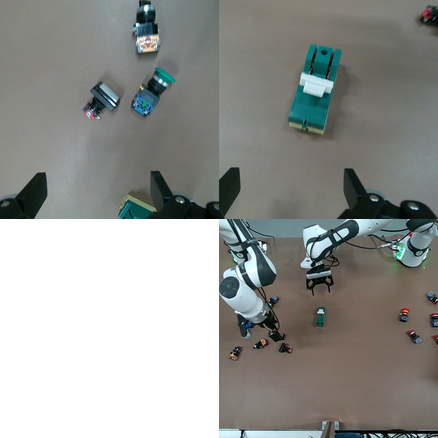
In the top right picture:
Along its own axes, the gripper should go toward the switch at [313, 98] by 2 centimetres to the right and 7 centimetres up.
For the fingertips to be even with the switch at [313, 98], the arm must advance 5 centimetres.
